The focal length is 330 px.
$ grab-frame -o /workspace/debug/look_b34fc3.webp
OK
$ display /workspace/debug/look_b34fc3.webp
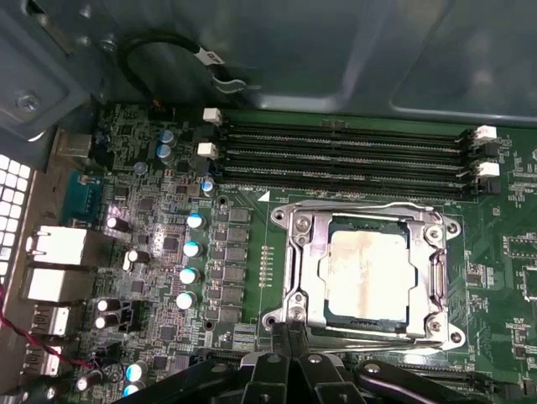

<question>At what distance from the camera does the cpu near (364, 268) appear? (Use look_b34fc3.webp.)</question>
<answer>That's 0.17 m.</answer>
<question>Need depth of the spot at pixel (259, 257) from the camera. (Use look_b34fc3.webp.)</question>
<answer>It's roughly 0.18 m from the lens.</answer>
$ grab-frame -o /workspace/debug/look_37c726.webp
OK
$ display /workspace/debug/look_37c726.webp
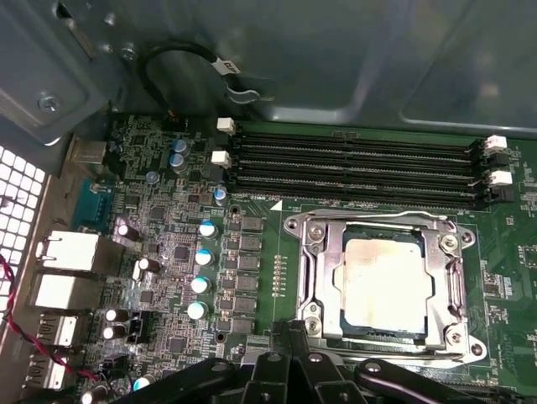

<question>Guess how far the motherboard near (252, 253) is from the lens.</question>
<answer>About 0.18 m.</answer>
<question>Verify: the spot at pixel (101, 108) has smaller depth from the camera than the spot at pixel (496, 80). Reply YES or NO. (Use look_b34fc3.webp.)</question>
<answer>NO</answer>
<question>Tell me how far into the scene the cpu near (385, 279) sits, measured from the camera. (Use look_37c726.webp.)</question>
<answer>0.17 m.</answer>
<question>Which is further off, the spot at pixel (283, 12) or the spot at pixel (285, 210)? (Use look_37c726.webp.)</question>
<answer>The spot at pixel (285, 210) lies farther out.</answer>
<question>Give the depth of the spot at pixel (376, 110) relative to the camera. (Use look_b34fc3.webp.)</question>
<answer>The camera is 0.19 m from the spot at pixel (376, 110).</answer>
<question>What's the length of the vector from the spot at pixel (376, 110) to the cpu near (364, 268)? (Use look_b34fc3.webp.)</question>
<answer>Estimated: 0.09 m.</answer>
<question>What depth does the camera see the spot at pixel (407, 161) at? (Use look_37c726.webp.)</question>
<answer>Somewhere near 0.19 m.</answer>
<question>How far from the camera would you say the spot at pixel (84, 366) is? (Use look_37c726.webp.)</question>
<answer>Its depth is about 0.16 m.</answer>
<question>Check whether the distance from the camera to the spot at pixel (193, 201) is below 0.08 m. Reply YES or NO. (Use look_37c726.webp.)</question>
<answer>NO</answer>
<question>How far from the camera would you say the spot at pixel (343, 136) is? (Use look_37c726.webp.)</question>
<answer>Depth: 0.20 m.</answer>
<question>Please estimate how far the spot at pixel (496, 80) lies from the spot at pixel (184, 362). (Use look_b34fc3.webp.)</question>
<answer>Roughly 0.21 m.</answer>
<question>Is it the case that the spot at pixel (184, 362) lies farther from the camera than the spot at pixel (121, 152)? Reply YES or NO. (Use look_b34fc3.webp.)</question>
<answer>NO</answer>
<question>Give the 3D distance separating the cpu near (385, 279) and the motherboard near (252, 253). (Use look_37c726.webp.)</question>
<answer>It comes to 0.07 m.</answer>
